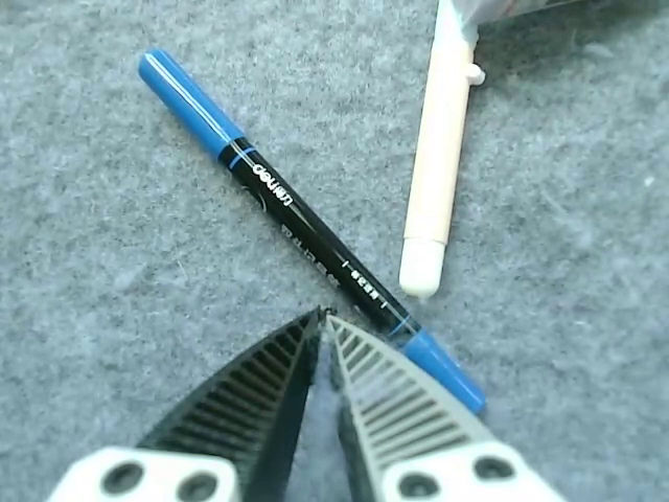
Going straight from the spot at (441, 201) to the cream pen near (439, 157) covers 1.3 centimetres.
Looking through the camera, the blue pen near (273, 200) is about 13.7 centimetres away.
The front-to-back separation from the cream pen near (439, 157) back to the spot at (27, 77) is 3.2 centimetres.
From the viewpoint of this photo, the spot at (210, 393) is 9.7 centimetres away.
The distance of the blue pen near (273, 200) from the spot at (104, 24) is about 9.2 centimetres.
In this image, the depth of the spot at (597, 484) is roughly 12.3 centimetres.
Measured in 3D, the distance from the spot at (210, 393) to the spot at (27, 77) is 13.9 centimetres.
